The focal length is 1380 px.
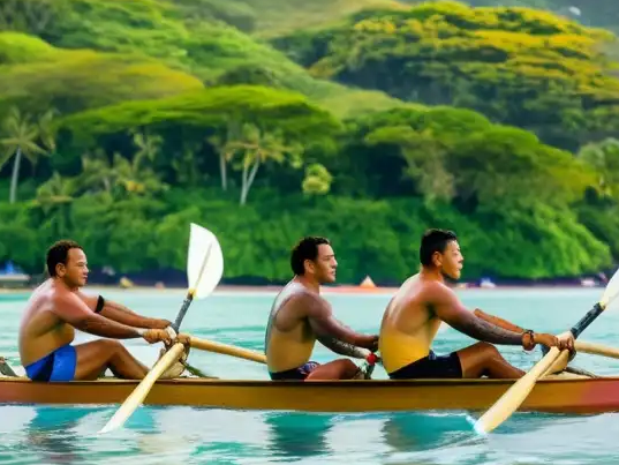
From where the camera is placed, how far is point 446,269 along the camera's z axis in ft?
24.5

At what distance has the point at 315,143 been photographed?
43.4 meters

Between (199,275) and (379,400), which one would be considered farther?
(199,275)

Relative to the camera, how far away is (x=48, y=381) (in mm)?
8071

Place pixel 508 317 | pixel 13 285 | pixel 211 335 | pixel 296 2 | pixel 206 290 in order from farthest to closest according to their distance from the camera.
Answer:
pixel 296 2 → pixel 13 285 → pixel 508 317 → pixel 211 335 → pixel 206 290

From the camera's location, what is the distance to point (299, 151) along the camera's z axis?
42.9 metres

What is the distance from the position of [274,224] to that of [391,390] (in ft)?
110

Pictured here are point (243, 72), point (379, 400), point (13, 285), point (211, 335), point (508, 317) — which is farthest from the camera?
point (243, 72)

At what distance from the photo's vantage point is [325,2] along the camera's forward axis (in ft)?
259

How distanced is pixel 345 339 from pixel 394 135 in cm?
3557

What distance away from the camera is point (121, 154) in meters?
45.2

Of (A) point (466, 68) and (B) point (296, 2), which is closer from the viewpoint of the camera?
(A) point (466, 68)

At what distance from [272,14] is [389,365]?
71.5 meters

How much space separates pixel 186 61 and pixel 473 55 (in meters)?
12.7

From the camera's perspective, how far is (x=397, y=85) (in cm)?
6350

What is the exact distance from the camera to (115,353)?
8.26 m

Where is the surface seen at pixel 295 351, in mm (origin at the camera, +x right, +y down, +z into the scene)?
(-79, 682, 7912)

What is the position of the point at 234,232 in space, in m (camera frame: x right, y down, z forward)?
(-2.18, 0.00, 40.24)

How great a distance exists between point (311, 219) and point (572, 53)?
24.2m

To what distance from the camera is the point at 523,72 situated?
197ft

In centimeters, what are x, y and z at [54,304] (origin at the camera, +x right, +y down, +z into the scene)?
(-145, 41, 788)

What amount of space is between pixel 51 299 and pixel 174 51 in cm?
5469

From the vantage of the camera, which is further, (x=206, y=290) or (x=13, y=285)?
(x=13, y=285)
